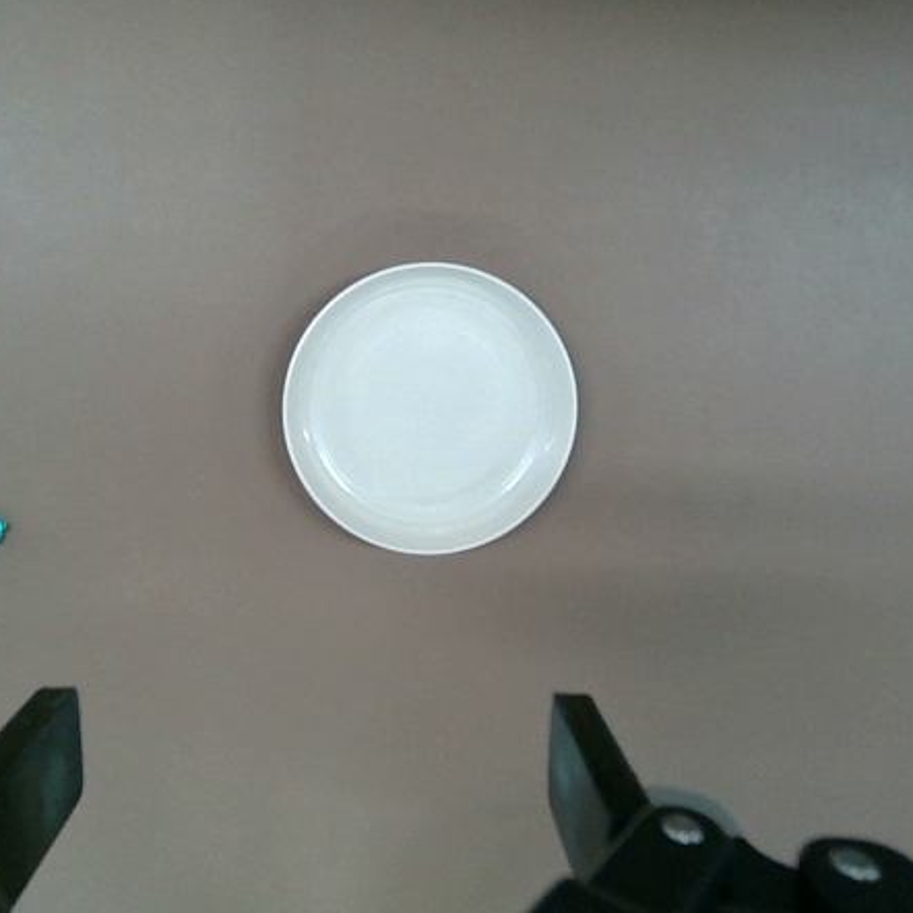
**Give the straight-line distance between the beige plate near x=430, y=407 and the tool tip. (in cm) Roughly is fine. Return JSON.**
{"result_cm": 40}

